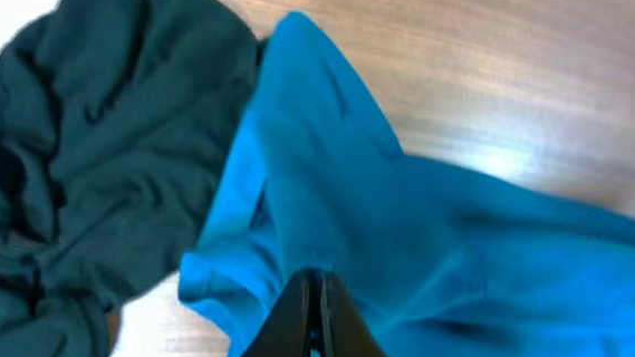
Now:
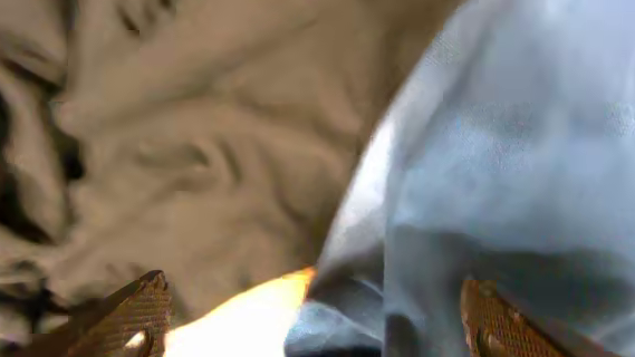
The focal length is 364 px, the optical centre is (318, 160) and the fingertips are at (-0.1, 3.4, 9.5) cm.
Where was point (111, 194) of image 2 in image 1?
[81, 213]
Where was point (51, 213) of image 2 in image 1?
[46, 226]
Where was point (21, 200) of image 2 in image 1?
[29, 220]
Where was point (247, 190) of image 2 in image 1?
[164, 203]
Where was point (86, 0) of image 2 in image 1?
[65, 109]
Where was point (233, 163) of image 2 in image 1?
[154, 188]
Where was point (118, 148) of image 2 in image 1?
[86, 186]
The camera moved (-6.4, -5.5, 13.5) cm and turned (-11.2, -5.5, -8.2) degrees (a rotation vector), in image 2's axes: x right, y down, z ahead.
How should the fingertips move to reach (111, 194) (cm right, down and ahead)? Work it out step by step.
Same point in image 1: (81, 213)
Lens distortion: small
With the camera's turn undone = (81, 213) rotated by (11.2, 5.5, 8.2) degrees = (128, 111)
Shift in y = 111 − 194 = -83 px
Pixels from centre = 111 − 160 = -49 px
Depth = (focal length × move down − pixels from centre × move ahead) ÷ shift = (364 × (-5.5) − (-49) × 13.5) ÷ (-83) = (-2002 − (-661.5)) ÷ (-83) = -1340.5 ÷ (-83) = 16.2 cm
Right of the camera ≈ -9.4 cm
Down from the camera ≈ 1.6 cm
Offset = (right, down, depth) − fingertips = (-9.4, 1.6, 16.2) − (-0.1, 3.4, 9.5) = (-9.3, -1.8, 6.7) cm
Would closing now pinch that exact spot? no
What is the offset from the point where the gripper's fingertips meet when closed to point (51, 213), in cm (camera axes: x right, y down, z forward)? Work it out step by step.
Same point in image 1: (46, 226)
Lens distortion: small
With the camera's turn undone = (46, 226) rotated by (11.2, 5.5, 8.2) degrees = (97, 118)
Shift in y = 118 − 213 = -95 px
Pixels from centre = 118 − 160 = -42 px
Depth = (focal length × move down − pixels from centre × move ahead) ÷ shift = (364 × (-5.5) − (-42) × 13.5) ÷ (-95) = (-2002 − (-567)) ÷ (-95) = -1435 ÷ (-95) = 15.1 cm
Right of the camera ≈ -11.2 cm
Down from the camera ≈ 2.3 cm
Offset = (right, down, depth) − fingertips = (-11.2, 2.3, 15.1) − (-0.1, 3.4, 9.5) = (-11.1, -1.1, 5.6) cm
Would closing now pinch that exact spot? no
